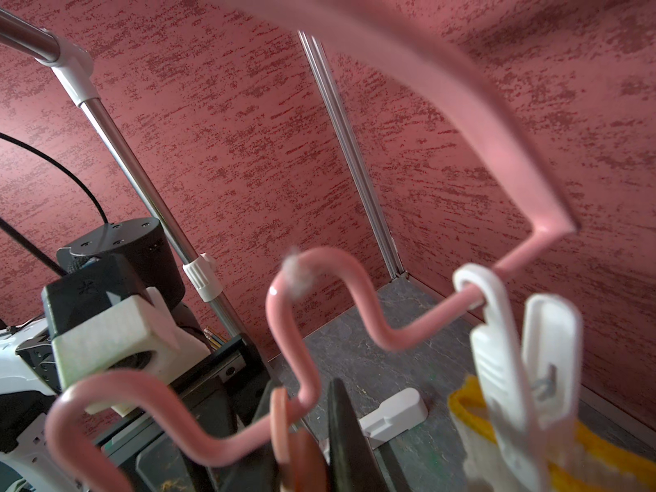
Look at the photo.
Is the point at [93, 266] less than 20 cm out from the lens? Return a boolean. True
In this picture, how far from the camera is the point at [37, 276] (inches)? The camera sees the point at [37, 276] at a depth of 23.4 in.
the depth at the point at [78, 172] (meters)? The z-distance from the camera to the point at [78, 172] is 0.572 m.
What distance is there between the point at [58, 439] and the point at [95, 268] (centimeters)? Measured in 3D, the distance from the point at [58, 439] to the point at [95, 268] is 6.5 cm.
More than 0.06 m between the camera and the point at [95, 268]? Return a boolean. True
